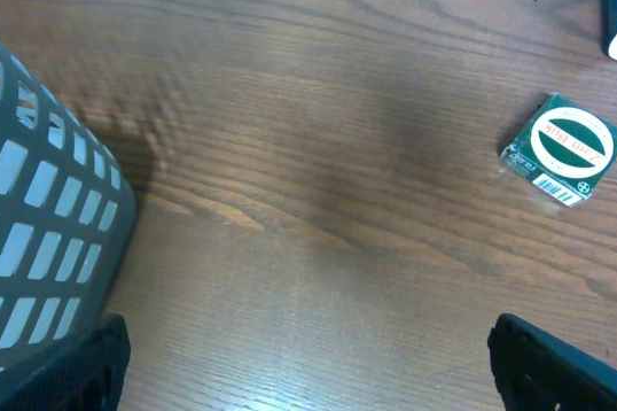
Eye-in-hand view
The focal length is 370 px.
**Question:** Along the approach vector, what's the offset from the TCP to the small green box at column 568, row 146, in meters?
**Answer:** about 0.194 m

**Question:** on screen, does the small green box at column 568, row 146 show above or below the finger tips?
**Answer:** above

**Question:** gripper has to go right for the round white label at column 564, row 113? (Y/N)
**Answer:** Y

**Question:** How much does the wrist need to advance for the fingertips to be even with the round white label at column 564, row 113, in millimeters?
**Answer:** about 212 mm

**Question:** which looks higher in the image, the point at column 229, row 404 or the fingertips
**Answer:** the fingertips

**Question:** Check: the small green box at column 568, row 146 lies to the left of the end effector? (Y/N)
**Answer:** N

